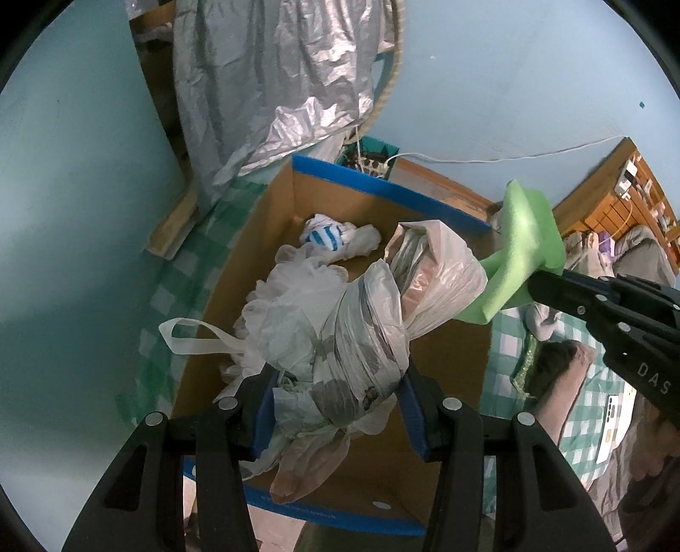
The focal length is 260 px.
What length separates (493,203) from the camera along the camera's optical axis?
4.180 ft

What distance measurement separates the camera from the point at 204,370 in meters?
0.18

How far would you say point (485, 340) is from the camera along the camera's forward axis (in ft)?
0.64

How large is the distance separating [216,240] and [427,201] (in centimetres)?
26.0

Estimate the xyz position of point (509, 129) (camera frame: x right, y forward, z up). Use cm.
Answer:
(78.7, 84.0, 71.8)

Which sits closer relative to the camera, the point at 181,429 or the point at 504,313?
the point at 181,429

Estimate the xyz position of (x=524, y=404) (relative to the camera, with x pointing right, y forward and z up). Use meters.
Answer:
(0.277, 0.283, -0.176)

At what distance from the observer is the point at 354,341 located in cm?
8.7

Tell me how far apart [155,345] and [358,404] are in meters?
0.29

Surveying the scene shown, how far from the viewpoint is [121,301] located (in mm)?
237

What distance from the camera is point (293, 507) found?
0.458 ft

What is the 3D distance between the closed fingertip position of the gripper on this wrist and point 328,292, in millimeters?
71

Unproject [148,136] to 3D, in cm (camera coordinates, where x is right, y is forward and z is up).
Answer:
(-20.2, 18.7, 15.9)

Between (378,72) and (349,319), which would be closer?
(349,319)

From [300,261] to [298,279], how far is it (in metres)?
0.02

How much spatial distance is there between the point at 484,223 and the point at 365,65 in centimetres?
56.5

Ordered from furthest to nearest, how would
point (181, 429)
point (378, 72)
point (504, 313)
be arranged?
point (378, 72), point (504, 313), point (181, 429)

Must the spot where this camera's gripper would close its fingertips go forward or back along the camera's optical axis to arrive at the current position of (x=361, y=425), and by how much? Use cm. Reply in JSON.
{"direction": "forward", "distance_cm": 5.4}

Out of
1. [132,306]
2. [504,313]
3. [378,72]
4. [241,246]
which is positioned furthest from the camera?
[378,72]

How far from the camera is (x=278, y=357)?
98mm

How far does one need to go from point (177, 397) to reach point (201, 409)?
0.04m

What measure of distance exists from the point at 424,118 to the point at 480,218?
25.62 inches

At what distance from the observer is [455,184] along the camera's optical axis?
4.207 ft

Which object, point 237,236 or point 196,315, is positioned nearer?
point 196,315

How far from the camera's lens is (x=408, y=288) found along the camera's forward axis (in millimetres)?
83

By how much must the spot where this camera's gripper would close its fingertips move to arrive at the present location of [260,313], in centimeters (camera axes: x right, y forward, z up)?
(-5.6, 5.3, 1.4)

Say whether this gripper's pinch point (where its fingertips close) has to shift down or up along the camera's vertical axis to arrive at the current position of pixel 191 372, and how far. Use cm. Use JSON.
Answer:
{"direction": "down", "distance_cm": 3.1}
